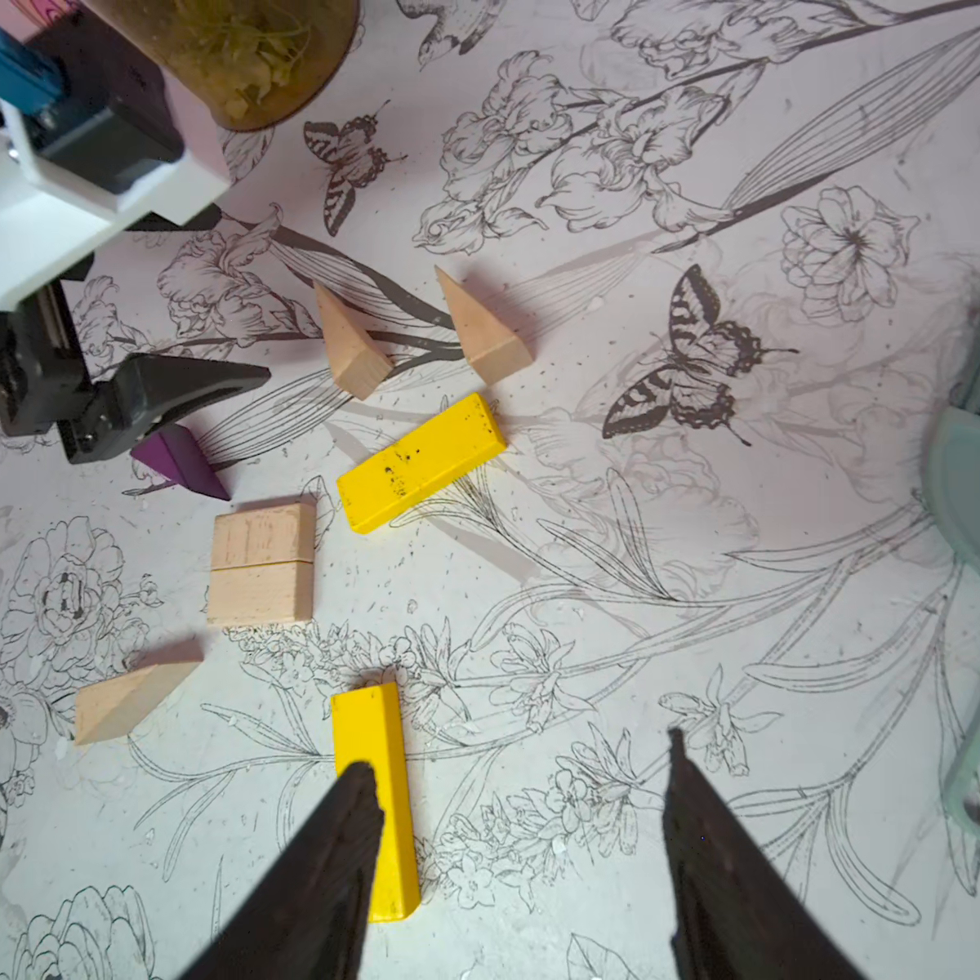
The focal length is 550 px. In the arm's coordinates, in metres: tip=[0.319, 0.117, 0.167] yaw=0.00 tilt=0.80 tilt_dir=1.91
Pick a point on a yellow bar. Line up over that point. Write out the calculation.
Yellow bar: pixel (456, 440)
Spot straight below the gripper: (641, 710)
Gap right in the picture ~ -0.083 m
Gap up in the picture ~ 0.118 m
Picture right, in the arm's axes = (cos(yaw), sin(yaw)) = (cos(0.00), sin(0.00)) = (1.000, 0.000)
Picture up, in the arm's axes = (-sin(yaw), cos(yaw)) = (0.000, 1.000)
Move = gap right * picture right + gap up * picture up = -0.083 * (1.000, 0.000) + 0.118 * (0.000, 1.000) = (-0.083, 0.118) m
Goal = tip + move = (0.319, 0.117) + (-0.083, 0.118) = (0.236, 0.235) m
Distance to move = sqrt((-0.083)**2 + 0.118**2) = 0.144 m
Lined up already (within 0.02 m)? 0.144 >= 0.02, so no
